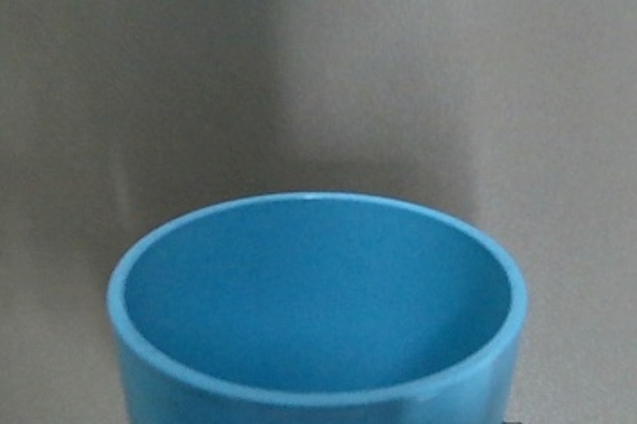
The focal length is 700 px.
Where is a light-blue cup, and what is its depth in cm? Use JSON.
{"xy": [317, 340], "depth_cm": 17.3}
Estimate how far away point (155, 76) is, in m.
0.18
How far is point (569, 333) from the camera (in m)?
0.20
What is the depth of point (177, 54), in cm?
18.5
